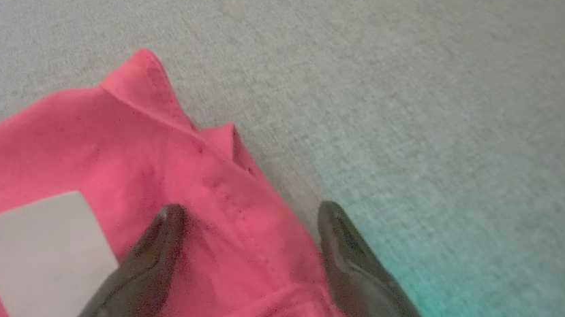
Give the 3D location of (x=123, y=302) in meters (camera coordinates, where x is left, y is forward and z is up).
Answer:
(0.035, 0.068, -0.031)

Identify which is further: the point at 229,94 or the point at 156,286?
the point at 229,94

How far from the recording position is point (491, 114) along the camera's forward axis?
0.440 ft

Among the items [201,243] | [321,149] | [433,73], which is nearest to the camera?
[201,243]

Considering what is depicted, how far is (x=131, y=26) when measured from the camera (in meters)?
0.162

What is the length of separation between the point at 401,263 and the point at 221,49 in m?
0.114

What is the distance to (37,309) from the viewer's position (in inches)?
2.87

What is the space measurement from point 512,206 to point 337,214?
2.30 inches

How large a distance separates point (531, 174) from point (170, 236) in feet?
0.389

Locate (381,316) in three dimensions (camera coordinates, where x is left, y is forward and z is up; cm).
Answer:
(-2.1, 7.0, -3.3)

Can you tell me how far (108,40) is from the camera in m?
0.155

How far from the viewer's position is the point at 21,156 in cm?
10.0

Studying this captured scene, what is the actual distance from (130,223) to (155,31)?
0.104 metres

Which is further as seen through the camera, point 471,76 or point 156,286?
point 471,76

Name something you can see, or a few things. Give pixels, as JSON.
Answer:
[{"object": "white label", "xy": [40, 247]}]

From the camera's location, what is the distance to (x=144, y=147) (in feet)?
0.350

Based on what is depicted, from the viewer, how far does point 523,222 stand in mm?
108

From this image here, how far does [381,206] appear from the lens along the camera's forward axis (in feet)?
0.356
